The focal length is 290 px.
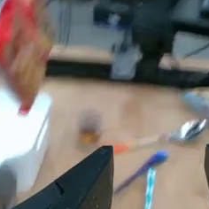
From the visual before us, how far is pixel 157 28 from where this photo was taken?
1.927ft

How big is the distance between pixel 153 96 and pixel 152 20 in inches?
6.37

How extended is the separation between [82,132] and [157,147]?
0.424ft

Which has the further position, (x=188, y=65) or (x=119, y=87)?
(x=188, y=65)

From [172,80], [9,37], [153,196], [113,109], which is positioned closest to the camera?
[9,37]

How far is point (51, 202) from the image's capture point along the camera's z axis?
65 millimetres

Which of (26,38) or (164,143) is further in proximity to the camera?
(164,143)

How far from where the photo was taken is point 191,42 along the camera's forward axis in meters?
0.858

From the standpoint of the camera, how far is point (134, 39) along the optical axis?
0.628 metres

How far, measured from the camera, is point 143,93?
0.629 meters

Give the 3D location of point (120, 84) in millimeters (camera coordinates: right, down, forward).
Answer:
(37, -45, 653)

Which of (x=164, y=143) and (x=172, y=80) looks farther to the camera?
(x=172, y=80)

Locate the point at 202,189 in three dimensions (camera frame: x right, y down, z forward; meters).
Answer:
(0.146, 0.127, 0.415)

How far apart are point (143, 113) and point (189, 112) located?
0.100 m

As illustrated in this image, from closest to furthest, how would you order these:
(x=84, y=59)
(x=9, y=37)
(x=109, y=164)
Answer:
1. (x=109, y=164)
2. (x=9, y=37)
3. (x=84, y=59)

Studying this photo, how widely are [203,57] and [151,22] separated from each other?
257 mm

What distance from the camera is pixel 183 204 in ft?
1.290

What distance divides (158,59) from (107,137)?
0.243 metres

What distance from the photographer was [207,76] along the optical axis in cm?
63.5

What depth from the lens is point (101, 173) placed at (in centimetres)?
8.2

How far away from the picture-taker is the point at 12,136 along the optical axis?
487mm

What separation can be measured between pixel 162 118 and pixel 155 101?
0.190ft

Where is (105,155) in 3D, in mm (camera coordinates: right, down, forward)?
(1, 17, 94)
